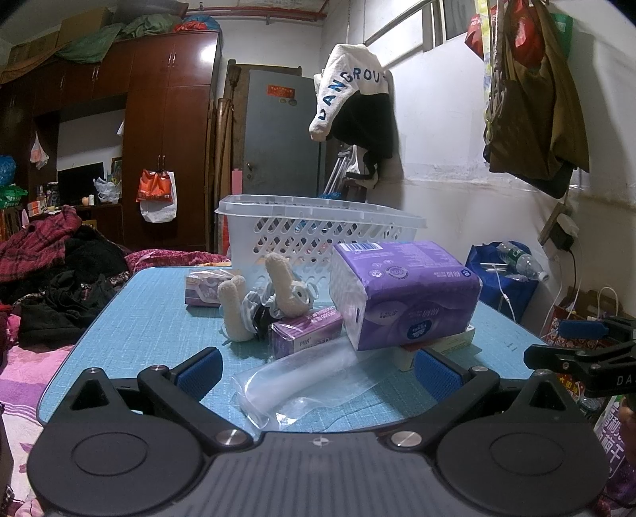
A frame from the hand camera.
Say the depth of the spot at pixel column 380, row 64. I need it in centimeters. Around 137.9 centimeters
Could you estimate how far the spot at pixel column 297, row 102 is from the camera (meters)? Around 2.575 meters
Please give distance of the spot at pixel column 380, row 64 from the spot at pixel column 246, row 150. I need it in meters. Around 1.624 meters
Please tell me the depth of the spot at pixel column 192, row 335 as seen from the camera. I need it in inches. Around 11.8 inches
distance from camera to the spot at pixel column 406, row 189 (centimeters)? Around 141.8 centimeters
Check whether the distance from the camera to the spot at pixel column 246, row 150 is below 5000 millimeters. Yes
